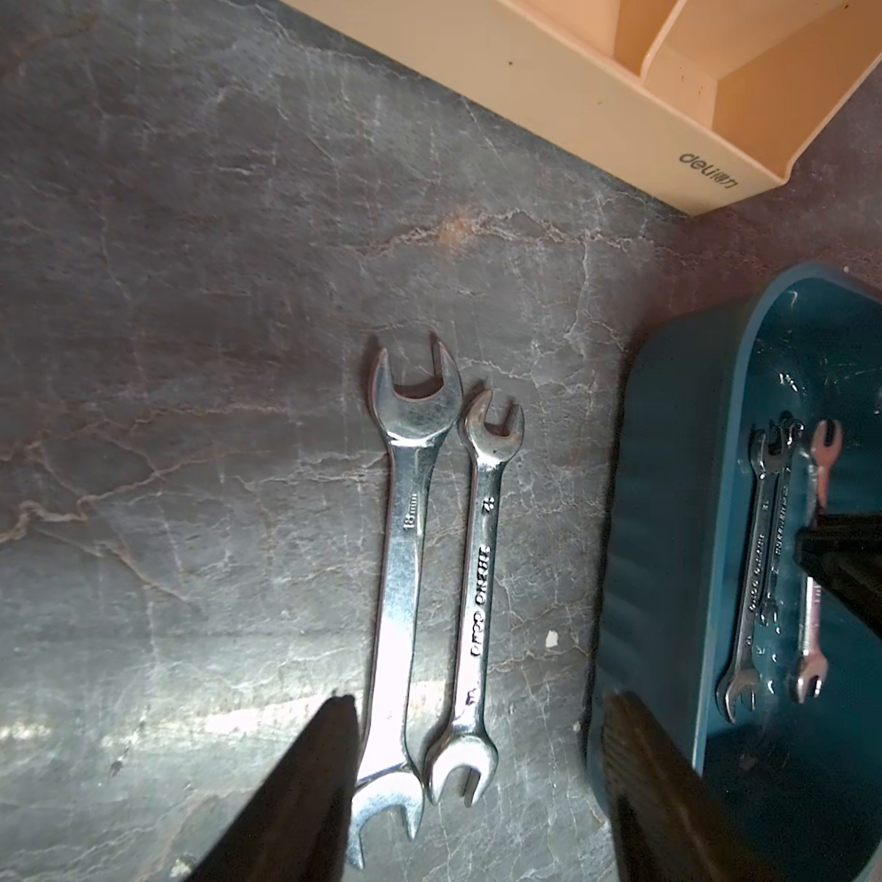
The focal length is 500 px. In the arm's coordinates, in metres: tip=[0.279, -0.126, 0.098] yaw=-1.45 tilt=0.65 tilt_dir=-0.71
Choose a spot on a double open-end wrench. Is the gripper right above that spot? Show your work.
Double open-end wrench: at (464, 748)
Where the gripper would land: (356, 581)
Gap right in the picture ≈ 0.040 m
Gap up in the picture ≈ -0.067 m
Picture right, in the arm's axes = (cos(yaw), sin(yaw)) = (cos(-1.45), sin(-1.45)) = (0.121, -0.993)
Picture up, in the arm's axes = (-sin(yaw), cos(yaw)) = (0.993, 0.121)
Move = gap right * picture right + gap up * picture up = 0.040 * (0.121, -0.993) + (-0.067) * (0.993, 0.121) = (-0.062, -0.048) m
Target = tip + move = (0.279, -0.126) + (-0.062, -0.048) = (0.217, -0.174) m
Distance to move = sqrt((-0.062)^2 + (-0.048)^2) = 0.078 m
Lined up (within 0.02 m)? 0.078 >= 0.02, so no
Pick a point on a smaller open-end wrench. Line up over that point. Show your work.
Smaller open-end wrench: at (738, 681)
Where the gripper would land: (356, 581)
Gap right in the picture ≈ 0.207 m
Gap up in the picture ≈ -0.082 m
Picture right, in the arm's axes = (cos(yaw), sin(yaw)) = (cos(-1.45), sin(-1.45)) = (0.121, -0.993)
Picture up, in the arm's axes = (-sin(yaw), cos(yaw)) = (0.993, 0.121)
Move = gap right * picture right + gap up * picture up = 0.207 * (0.121, -0.993) + (-0.082) * (0.993, 0.121) = (-0.056, -0.215) m
Target = tip + move = (0.279, -0.126) + (-0.056, -0.215) = (0.223, -0.341) m
Distance to move = sqrt((-0.056)^2 + (-0.215)^2) = 0.222 m
Already lined up (within 0.02 m)? 0.222 >= 0.02, so no
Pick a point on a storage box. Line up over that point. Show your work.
Storage box: at (689, 93)
Where the gripper would land: (356, 581)
Gap right in the picture ≈ 0.152 m
Gap up in the picture ≈ 0.192 m
Picture right, in the arm's axes = (cos(yaw), sin(yaw)) = (cos(-1.45), sin(-1.45)) = (0.121, -0.993)
Picture up, in the arm's axes = (-sin(yaw), cos(yaw)) = (0.993, 0.121)
Move = gap right * picture right + gap up * picture up = 0.152 * (0.121, -0.993) + 0.192 * (0.993, 0.121) = (0.209, -0.128) m
Target = tip + move = (0.279, -0.126) + (0.209, -0.128) = (0.488, -0.254) m
Distance to move = sqrt(0.209^2 + (-0.128)^2) = 0.245 m
Already lined up (within 0.02 m)? 0.245 >= 0.02, so no
